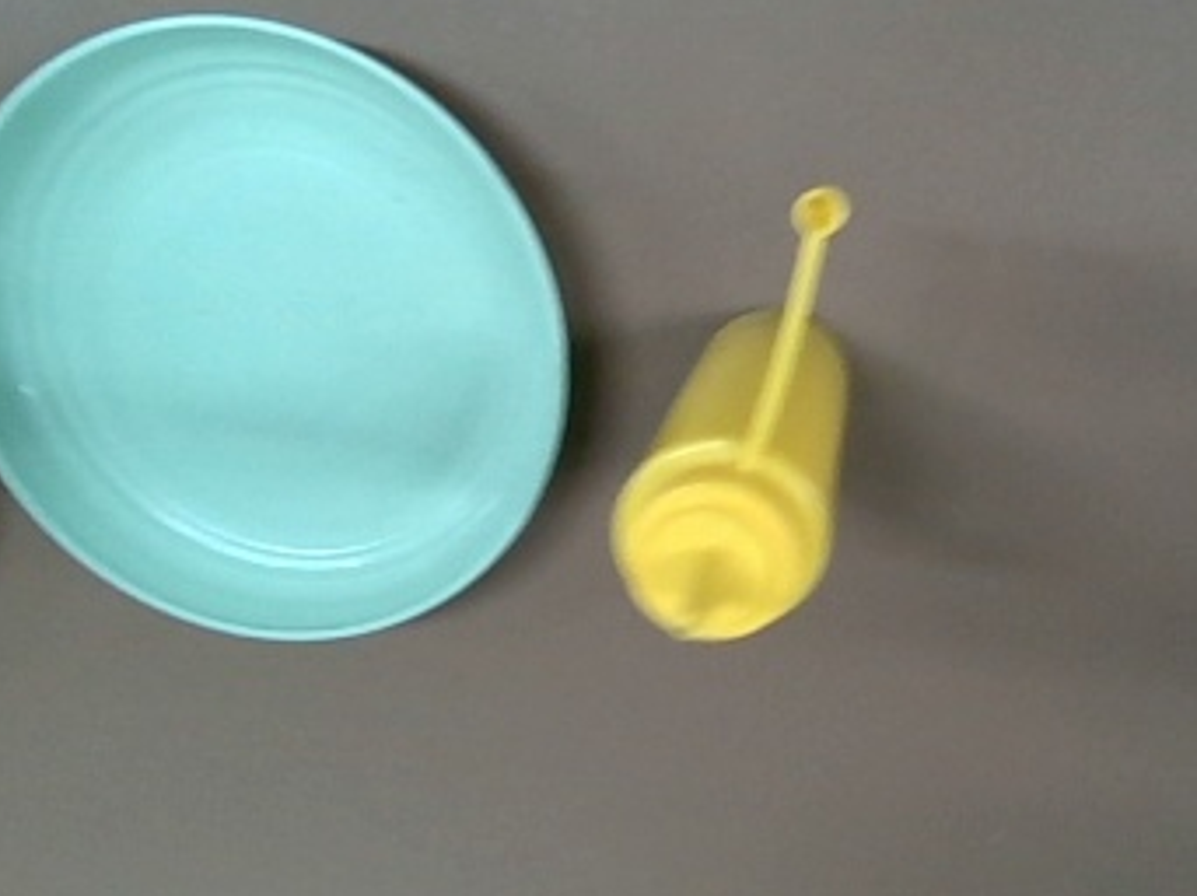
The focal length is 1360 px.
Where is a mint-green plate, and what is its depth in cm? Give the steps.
Pixel: (250, 295)
Opposite edges: (253, 22), (253, 635)
Span in the image = 635 − 22 = 613 px
True span ≈ 19.7 cm
Depth = focal length × true span ÷ span in the image = 1360 × 19.7 ÷ 613 = 43.7 cm
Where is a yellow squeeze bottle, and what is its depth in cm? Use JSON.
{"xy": [726, 512], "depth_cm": 29.3}
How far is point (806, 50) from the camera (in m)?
0.40
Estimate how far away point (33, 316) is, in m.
0.43
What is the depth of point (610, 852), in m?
0.50
